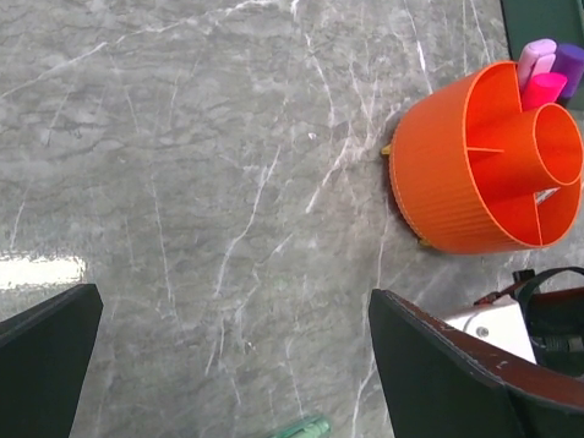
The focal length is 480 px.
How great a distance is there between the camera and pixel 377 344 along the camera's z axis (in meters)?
0.144

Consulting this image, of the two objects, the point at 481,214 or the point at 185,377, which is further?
the point at 481,214

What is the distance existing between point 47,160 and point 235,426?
0.224m

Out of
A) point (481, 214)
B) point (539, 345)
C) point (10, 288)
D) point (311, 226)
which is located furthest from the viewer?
point (311, 226)

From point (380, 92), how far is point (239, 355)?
0.891ft

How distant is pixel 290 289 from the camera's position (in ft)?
1.226

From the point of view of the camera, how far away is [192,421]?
12.53 inches

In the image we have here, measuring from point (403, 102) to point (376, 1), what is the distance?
0.101 meters

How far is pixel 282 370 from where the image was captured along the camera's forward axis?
35.7 centimetres

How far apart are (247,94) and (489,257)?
0.285 metres

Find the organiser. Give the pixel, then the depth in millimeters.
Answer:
[486,159], 384 millimeters

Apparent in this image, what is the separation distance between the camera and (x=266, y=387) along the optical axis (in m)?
0.349

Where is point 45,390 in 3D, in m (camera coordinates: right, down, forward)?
(-0.058, 0.040, 0.106)

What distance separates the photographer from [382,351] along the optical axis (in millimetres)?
137

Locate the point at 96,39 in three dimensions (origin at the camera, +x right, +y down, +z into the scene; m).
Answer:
(-0.140, -0.128, 0.335)

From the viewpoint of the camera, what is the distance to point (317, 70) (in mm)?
426

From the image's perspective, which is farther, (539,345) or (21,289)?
(539,345)

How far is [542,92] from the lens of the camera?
1.253ft
